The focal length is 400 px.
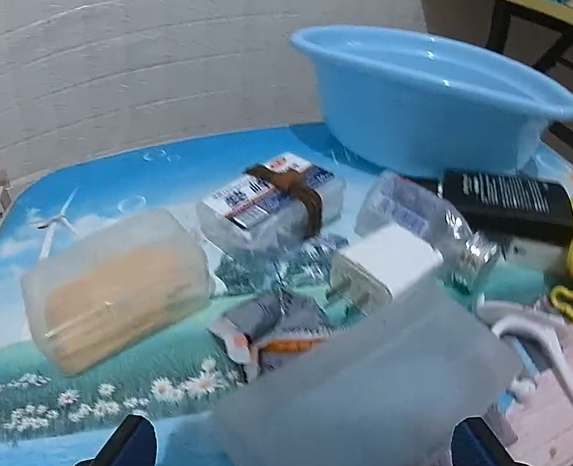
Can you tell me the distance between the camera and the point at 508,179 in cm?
24.3

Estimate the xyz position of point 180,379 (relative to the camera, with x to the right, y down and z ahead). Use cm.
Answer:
(-4.8, 6.3, 16.4)

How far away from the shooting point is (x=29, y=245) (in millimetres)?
248

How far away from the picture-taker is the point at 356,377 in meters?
0.13

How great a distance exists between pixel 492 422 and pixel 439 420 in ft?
0.16

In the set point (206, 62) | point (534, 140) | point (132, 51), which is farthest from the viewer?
point (206, 62)

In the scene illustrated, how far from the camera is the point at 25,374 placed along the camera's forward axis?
16.2cm

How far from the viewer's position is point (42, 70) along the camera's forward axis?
60.6 centimetres

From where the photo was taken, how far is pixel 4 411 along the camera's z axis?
0.14 metres

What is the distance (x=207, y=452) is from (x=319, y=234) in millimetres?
148

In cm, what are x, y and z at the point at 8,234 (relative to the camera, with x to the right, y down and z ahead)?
(-22.0, -1.0, 26.1)

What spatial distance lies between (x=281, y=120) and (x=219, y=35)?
0.24m

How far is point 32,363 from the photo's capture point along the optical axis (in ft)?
0.55

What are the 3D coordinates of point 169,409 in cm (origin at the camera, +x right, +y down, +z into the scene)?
(-5.0, 7.3, 15.1)

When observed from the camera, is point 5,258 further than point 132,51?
No

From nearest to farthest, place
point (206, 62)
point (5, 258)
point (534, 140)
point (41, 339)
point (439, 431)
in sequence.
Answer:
1. point (439, 431)
2. point (41, 339)
3. point (5, 258)
4. point (534, 140)
5. point (206, 62)

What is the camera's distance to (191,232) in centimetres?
25.0

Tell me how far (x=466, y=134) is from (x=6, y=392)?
0.32 meters

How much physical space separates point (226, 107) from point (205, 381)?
71.5 centimetres

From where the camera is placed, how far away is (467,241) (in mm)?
197

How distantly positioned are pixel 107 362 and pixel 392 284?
140 mm

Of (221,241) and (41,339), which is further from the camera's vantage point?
(221,241)
